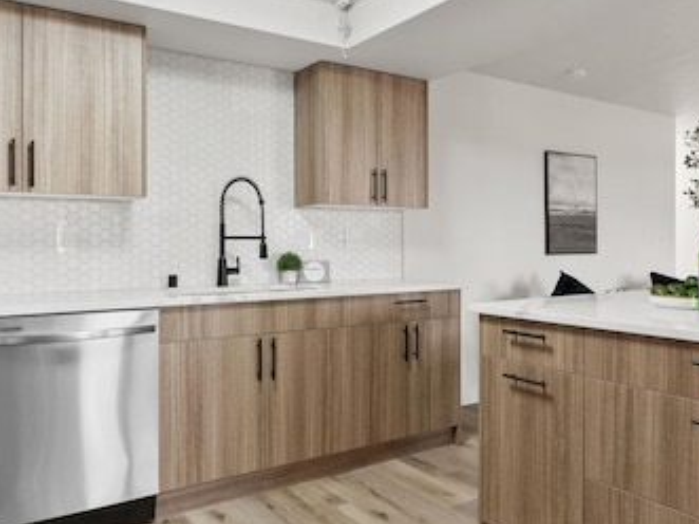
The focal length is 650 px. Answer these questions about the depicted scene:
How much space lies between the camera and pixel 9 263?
3.22 m

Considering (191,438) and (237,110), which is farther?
(237,110)

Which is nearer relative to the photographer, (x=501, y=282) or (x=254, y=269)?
(x=254, y=269)

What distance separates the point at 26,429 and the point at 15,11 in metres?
1.72

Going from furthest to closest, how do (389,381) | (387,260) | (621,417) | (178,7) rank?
1. (387,260)
2. (389,381)
3. (178,7)
4. (621,417)

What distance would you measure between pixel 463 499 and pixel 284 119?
2331 millimetres

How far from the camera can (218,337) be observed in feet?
10.2

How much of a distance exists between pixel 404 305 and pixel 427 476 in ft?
2.95

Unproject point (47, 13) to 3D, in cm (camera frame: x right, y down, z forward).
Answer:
(-129, -108, 296)

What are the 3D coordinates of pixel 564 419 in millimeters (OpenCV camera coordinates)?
(714, 517, 2104)

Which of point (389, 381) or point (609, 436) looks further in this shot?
point (389, 381)

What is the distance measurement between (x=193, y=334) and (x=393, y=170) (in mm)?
1595

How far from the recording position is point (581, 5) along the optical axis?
8.96 ft

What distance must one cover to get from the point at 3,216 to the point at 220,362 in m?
1.20

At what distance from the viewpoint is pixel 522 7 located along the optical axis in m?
2.79

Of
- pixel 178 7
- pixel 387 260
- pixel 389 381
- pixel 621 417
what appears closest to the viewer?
pixel 621 417

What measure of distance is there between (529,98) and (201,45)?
2627 mm

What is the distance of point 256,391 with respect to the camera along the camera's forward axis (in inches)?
126

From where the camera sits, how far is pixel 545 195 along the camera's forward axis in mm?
5037

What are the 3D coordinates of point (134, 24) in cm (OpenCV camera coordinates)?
(-98, -111, 313)

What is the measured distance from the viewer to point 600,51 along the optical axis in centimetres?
396

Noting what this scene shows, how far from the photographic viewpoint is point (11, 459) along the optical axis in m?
2.67

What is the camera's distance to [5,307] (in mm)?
2674
